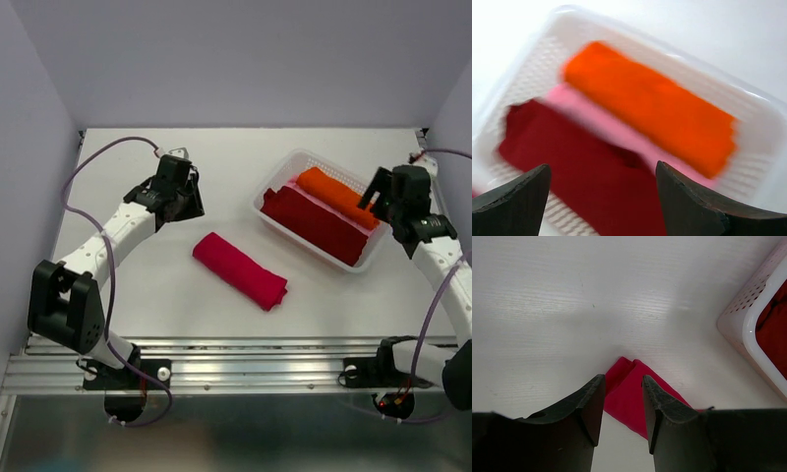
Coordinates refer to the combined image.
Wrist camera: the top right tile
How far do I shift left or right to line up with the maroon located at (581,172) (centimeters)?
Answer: left 3.1
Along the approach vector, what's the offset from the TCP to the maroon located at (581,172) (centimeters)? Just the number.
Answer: 6.7
